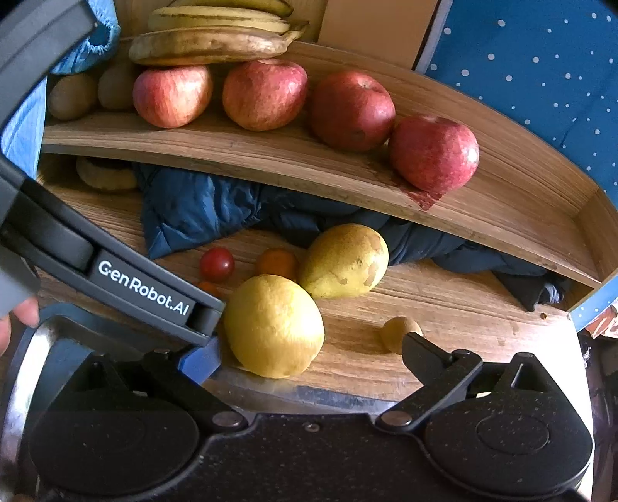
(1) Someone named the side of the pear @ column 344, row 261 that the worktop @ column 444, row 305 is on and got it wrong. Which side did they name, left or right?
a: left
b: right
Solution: a
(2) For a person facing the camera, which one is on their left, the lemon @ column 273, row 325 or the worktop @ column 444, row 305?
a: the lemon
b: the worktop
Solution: b
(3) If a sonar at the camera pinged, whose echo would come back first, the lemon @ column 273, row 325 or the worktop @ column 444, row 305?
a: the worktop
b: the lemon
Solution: b
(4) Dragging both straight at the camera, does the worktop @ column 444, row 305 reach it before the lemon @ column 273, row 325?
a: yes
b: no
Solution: b
